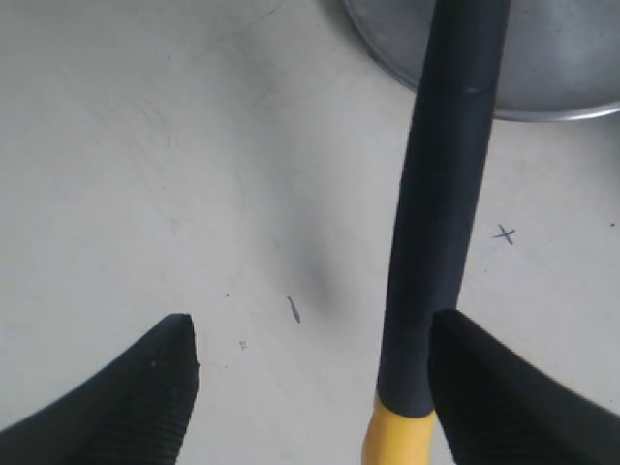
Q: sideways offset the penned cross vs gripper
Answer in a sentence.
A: Laterally, the penned cross lies away from the gripper tips by 3.4 inches to the right.
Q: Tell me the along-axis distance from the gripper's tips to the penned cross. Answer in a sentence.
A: The approach-axis offset between the TCP and the penned cross is 3.6 inches.
